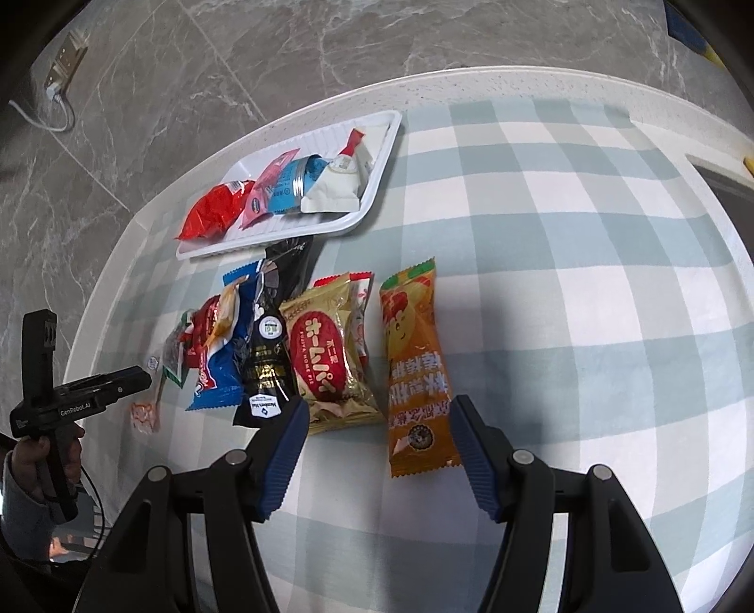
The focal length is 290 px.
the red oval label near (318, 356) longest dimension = 5.1 centimetres
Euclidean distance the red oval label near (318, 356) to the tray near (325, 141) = 30.0 centimetres
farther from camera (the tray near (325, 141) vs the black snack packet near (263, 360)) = the tray
